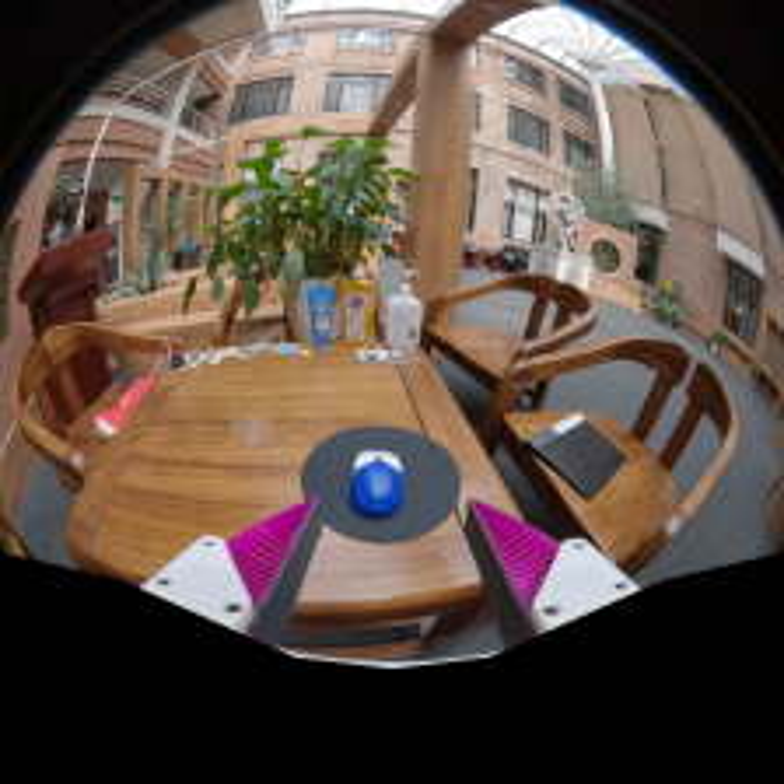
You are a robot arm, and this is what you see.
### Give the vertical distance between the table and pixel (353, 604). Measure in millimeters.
0 mm

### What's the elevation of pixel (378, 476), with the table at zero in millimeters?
42 mm

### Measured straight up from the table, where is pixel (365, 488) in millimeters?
35 mm

